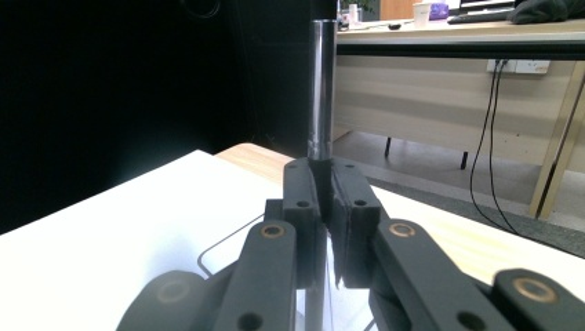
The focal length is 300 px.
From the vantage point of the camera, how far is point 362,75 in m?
1.413

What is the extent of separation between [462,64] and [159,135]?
1.214m

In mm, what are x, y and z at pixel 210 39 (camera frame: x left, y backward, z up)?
(362, -1328, 559)

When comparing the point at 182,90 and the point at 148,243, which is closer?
the point at 148,243

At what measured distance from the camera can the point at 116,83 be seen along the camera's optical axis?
3.509 feet

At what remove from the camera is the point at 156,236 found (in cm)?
33.6

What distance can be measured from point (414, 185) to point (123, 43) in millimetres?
1389

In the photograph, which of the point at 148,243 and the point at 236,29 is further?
the point at 236,29

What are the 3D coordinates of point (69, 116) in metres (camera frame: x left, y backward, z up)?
(0.735, -0.984, 0.161)

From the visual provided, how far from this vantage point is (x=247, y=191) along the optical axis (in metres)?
0.398

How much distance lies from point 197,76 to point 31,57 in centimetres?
56.7

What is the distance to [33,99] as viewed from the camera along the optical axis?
90.7 cm

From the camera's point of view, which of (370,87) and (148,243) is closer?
(148,243)

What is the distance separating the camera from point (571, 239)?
1065 mm

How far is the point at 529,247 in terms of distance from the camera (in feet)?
0.938

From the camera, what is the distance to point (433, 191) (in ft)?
4.670

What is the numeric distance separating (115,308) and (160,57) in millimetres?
1129

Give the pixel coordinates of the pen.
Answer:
[322,88]
